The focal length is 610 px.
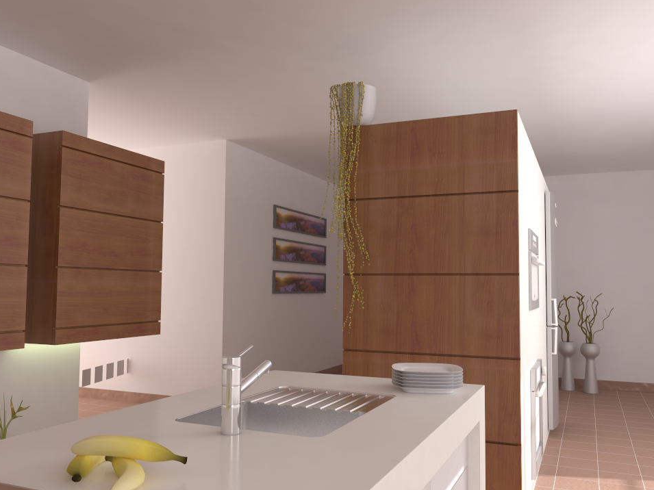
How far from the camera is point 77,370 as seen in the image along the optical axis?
12.9ft

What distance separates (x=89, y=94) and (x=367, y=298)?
261 centimetres

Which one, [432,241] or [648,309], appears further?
[648,309]

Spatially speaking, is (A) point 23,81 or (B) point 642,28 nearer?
(B) point 642,28

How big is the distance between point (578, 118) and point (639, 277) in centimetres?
288

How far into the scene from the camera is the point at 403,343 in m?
3.10

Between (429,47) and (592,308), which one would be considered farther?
(592,308)

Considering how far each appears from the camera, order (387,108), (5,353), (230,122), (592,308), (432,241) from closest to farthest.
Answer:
1. (432,241)
2. (5,353)
3. (387,108)
4. (230,122)
5. (592,308)

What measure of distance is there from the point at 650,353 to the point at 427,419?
248 inches

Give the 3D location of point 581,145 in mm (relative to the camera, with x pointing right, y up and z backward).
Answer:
(2415, 944, -5794)

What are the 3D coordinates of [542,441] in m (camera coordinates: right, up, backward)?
(1.35, -1.24, -3.82)

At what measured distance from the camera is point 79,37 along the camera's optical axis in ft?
11.0

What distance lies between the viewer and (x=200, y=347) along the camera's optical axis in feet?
18.4

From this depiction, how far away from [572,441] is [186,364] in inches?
132

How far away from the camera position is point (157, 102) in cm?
452

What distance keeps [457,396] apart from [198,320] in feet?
13.5

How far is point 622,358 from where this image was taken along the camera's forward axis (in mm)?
6915

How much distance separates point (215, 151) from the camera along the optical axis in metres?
5.69

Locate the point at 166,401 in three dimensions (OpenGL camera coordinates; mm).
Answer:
(-459, -449, -1732)

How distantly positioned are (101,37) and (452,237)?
7.22ft

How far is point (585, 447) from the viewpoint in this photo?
4.35 meters

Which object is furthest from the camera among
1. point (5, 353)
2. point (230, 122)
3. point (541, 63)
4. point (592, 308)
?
point (592, 308)

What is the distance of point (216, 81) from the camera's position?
4.06 meters
